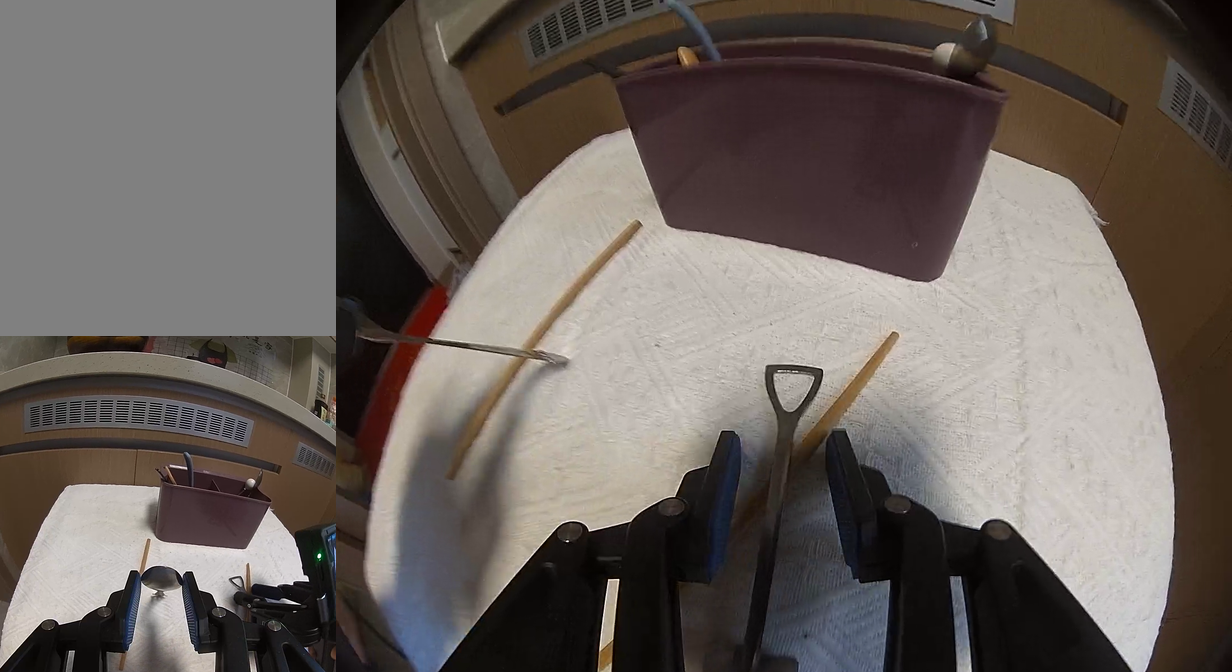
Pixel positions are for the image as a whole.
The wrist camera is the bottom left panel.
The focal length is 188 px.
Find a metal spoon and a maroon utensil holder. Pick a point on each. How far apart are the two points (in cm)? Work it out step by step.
Metal spoon: at (161, 582), depth ≈ 13.3 cm
Maroon utensil holder: at (208, 515), depth ≈ 28.3 cm
Difference across the image ≈ 9.4 cm
Depth difference = 28.3 - 13.3 = 15.0 cm
Total distance = √(difference across the image² + depth difference²) = √(9.4² + 15.0²) = 17.7 cm
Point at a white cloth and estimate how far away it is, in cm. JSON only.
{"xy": [86, 546], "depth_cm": 28.0}
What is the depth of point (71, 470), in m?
0.433
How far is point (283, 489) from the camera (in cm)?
53.5
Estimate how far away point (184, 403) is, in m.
0.366
